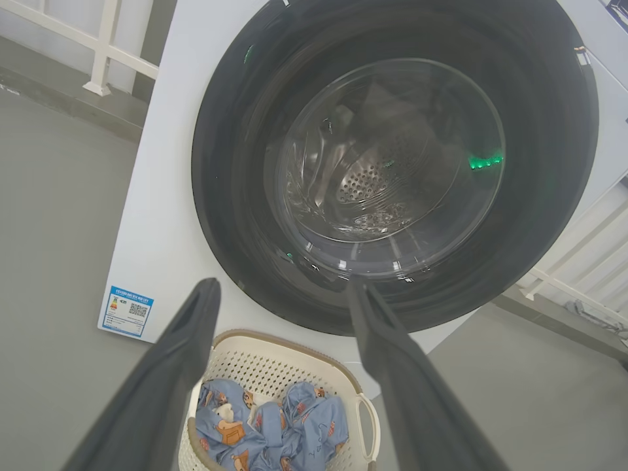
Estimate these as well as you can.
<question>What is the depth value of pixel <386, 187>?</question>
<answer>46.0 centimetres</answer>
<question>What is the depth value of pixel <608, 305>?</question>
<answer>160.8 centimetres</answer>
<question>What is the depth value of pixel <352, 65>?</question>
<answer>32.9 centimetres</answer>
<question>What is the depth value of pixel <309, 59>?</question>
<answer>30.4 centimetres</answer>
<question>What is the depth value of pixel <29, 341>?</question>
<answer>46.1 centimetres</answer>
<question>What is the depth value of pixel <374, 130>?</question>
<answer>40.3 centimetres</answer>
